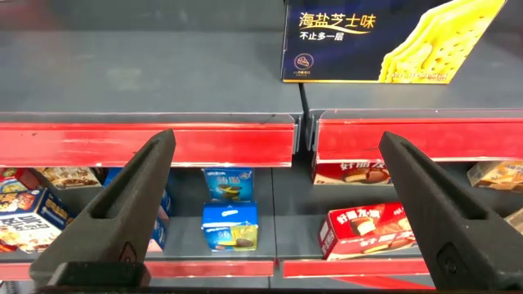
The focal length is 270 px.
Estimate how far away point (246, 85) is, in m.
0.277
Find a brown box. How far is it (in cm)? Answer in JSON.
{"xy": [496, 175], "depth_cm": 58.1}
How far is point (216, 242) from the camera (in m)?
0.536
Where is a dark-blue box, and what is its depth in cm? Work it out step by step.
Location: (230, 220)
Opposite edges: (202, 227), (257, 226)
Span in the image = sqrt((257 - 202)^2 + (227 - 226)^2) = 55 px
True span: about 10.2 cm
Distance = focal length * true span / span in the image = 270 * 10.2 / 55 = 50.1 cm
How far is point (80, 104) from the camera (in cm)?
25.2
